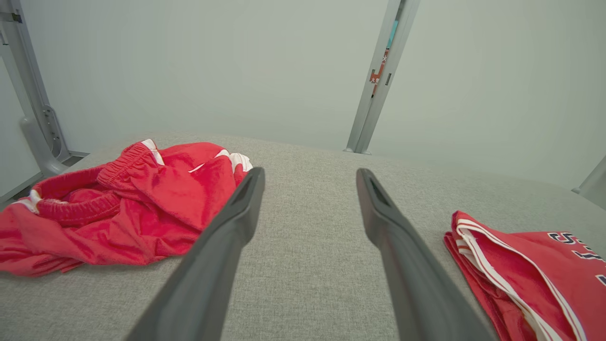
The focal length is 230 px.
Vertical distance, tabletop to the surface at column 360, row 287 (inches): 0.0
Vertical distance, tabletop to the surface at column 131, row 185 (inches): 1.5
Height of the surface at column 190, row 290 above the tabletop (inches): 5.6
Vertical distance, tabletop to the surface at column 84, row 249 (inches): 0.9
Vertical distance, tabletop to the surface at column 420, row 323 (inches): 5.8
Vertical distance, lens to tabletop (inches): 8.0
